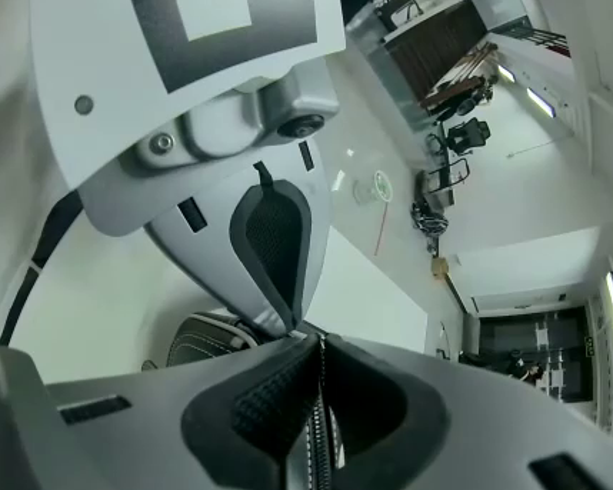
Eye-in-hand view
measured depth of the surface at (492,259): 2.40 m.
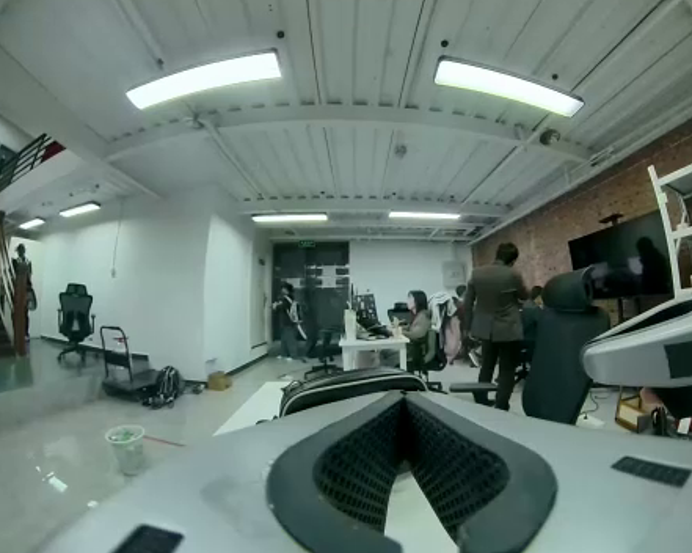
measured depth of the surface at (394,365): 2.24 m.
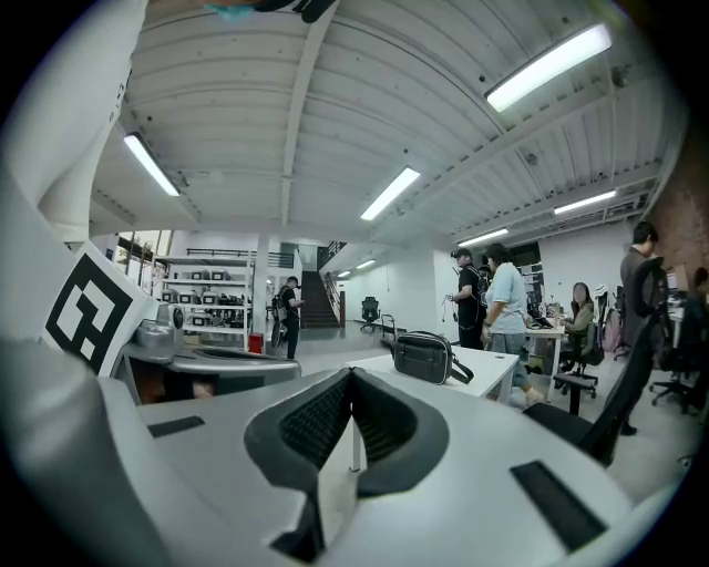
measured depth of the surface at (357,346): 3.88 m.
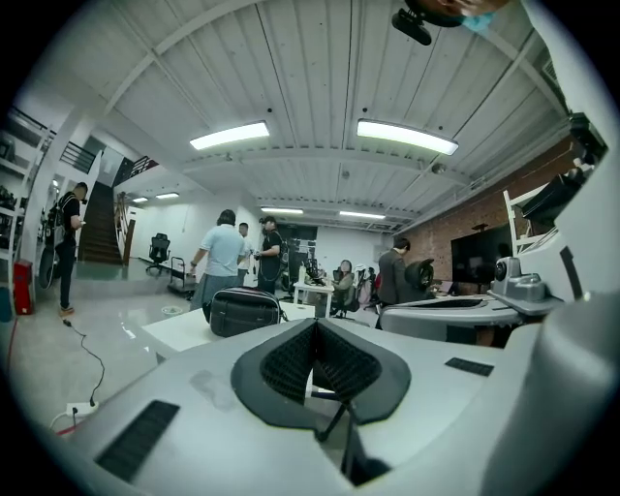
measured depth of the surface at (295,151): 2.02 m.
